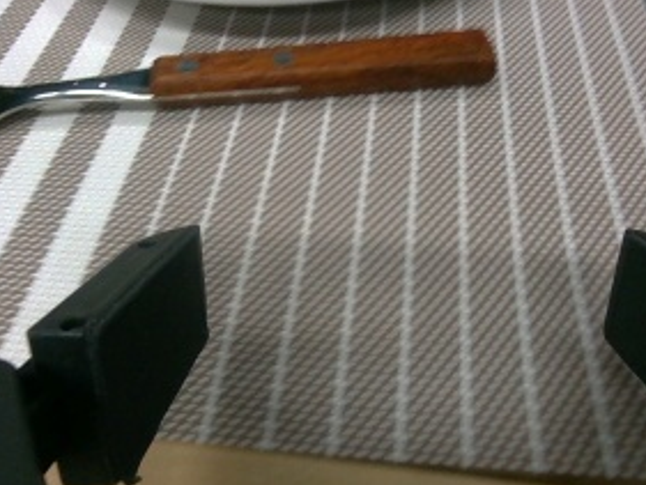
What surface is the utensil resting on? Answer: A striped woven placemat
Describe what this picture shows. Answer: A utensil with a wooden handle and a metal shaft lies on a striped woven mat, with black gripper jaws at the left and right edges.
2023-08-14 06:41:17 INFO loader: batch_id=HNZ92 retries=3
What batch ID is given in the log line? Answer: HNZ92
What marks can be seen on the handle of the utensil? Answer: It has two dark, round rivet-like spots.
Depth estimate for the striped placemat at (x=421, y=302), please. In centimeters, please. Answer: Its depth is about 11.2 cm.
